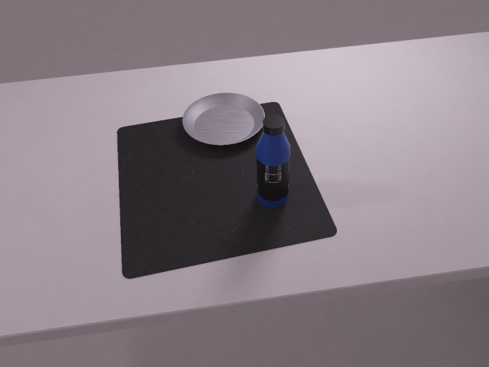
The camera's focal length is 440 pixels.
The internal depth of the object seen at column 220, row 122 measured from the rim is 16 mm.
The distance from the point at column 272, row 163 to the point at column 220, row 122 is 246 mm.
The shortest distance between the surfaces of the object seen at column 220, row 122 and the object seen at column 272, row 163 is 97 mm.
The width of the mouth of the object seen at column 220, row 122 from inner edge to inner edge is 152 mm.
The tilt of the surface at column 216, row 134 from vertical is 90°.
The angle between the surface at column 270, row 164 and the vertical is 0°.
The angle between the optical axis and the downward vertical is 43°.
